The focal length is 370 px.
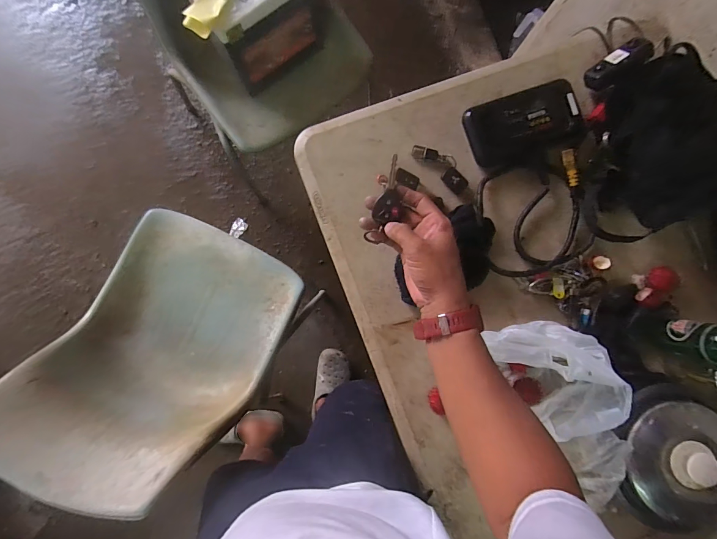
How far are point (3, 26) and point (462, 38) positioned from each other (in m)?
1.685

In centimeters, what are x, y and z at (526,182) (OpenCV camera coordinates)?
(30.8, -16.0, 67.8)

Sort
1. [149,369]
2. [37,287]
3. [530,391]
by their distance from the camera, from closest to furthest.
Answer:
[530,391]
[149,369]
[37,287]

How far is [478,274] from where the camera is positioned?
668 millimetres

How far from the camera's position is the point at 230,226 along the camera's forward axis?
4.491 ft

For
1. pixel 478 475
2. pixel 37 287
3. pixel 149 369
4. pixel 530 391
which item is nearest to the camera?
pixel 478 475

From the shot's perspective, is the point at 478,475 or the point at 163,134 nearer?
the point at 478,475

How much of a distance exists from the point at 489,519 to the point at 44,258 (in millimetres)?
1547

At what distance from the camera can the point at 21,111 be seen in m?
1.348

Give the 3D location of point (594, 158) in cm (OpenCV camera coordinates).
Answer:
(44.1, -20.8, 69.0)

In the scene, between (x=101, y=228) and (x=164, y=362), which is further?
(x=101, y=228)

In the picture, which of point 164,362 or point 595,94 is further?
point 164,362

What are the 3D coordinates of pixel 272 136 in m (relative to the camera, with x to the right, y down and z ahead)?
(-0.234, -0.361, 1.006)

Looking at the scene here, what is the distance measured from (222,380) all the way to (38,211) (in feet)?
3.333

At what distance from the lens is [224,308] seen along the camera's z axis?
0.956 m

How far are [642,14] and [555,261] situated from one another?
1.785 ft

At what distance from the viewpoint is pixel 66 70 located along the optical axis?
1.354 m

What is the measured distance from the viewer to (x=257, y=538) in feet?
1.144

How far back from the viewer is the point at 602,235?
2.200 feet

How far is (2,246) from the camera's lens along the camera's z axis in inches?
50.27

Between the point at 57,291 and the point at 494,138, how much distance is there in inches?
57.40

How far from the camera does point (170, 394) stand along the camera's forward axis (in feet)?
2.687

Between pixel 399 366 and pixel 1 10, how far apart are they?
188.5 centimetres
